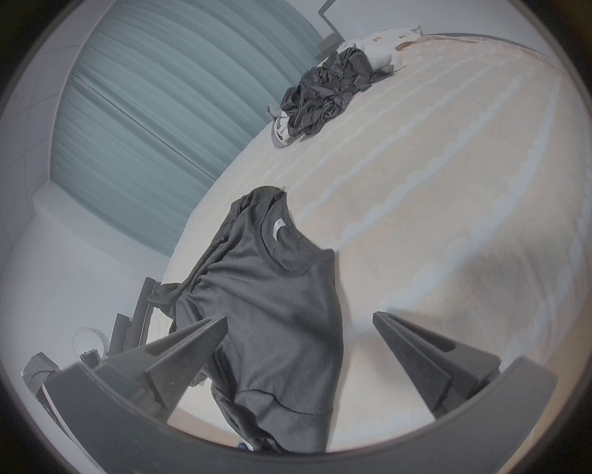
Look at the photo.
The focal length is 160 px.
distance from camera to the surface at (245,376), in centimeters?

~13.5 centimeters

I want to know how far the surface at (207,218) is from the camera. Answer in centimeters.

~66.4 centimeters

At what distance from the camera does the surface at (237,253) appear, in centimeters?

~27.3 centimeters

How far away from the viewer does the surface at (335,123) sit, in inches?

~11.8 inches

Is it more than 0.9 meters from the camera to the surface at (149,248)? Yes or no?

yes

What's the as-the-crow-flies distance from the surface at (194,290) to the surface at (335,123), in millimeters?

~516 millimeters

